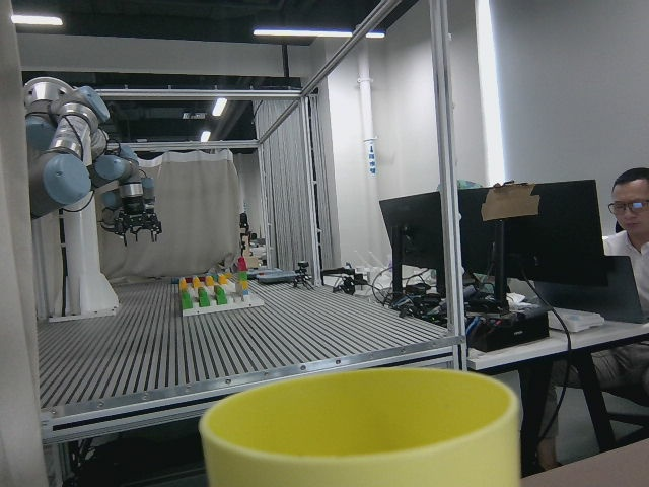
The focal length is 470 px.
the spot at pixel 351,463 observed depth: 9.1 centimetres
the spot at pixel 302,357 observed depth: 104.7 centimetres
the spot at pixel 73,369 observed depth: 111.7 centimetres
